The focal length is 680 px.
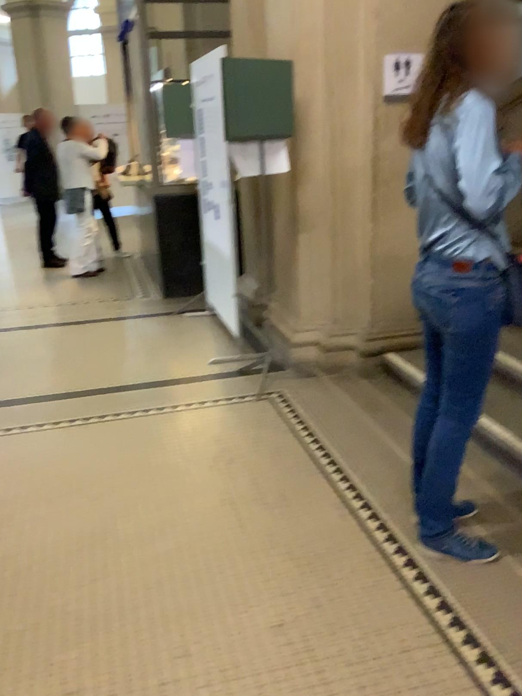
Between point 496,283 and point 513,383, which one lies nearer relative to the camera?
point 496,283

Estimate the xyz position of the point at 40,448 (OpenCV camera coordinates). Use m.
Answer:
(-1.12, 0.51, 3.44)

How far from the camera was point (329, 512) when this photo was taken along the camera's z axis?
9.00 ft

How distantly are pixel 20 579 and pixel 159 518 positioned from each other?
1.89 feet

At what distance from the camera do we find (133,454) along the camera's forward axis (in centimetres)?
333

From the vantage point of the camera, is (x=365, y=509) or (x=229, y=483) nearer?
(x=365, y=509)

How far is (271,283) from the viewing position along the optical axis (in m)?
4.74

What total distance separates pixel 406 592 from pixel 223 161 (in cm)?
268

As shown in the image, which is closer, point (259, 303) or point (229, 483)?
point (229, 483)

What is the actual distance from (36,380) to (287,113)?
2.25 meters

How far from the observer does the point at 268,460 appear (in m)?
3.21

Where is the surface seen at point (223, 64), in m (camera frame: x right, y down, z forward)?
(-0.20, -1.50, 3.64)

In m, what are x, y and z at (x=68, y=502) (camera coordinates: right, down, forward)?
(-0.82, 0.66, 2.90)

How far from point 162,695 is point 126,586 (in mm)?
530

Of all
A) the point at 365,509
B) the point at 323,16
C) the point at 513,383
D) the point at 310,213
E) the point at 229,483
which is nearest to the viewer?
the point at 365,509

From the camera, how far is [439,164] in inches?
80.8

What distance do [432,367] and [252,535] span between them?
3.12 feet

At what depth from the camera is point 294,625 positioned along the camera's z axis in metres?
2.11

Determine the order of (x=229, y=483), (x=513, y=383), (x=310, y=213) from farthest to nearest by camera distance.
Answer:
1. (x=310, y=213)
2. (x=513, y=383)
3. (x=229, y=483)

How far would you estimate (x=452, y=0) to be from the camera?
371 centimetres

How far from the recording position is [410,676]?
1.89 meters

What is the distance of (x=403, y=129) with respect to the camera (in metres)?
2.16

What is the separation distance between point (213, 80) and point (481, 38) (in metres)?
1.86
